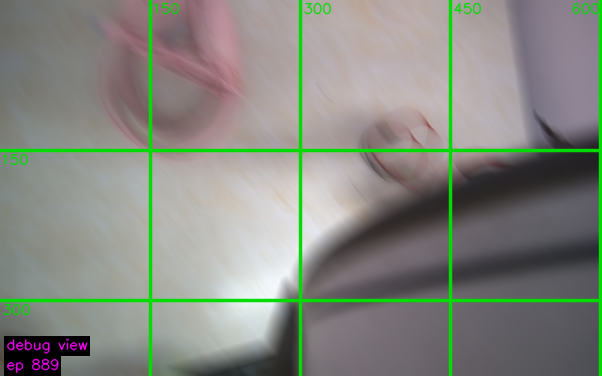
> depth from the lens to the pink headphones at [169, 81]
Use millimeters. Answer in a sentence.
The distance from the camera to the pink headphones at [169, 81] comes out to 342 mm.
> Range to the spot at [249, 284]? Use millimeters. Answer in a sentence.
The distance between the lens and the spot at [249, 284] is 351 mm.
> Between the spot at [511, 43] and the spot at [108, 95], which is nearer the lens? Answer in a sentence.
In the depth comparison of the spot at [108, 95] and the spot at [511, 43], the closer one is the spot at [108, 95].
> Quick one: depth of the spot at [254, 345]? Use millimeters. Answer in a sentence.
The camera sees the spot at [254, 345] at a depth of 347 mm.
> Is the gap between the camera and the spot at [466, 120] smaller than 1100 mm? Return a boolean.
True
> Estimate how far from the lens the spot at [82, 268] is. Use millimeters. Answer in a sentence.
In camera coordinates, the spot at [82, 268] has a depth of 296 mm.
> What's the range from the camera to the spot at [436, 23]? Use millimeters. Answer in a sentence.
The range from the camera to the spot at [436, 23] is 499 mm.
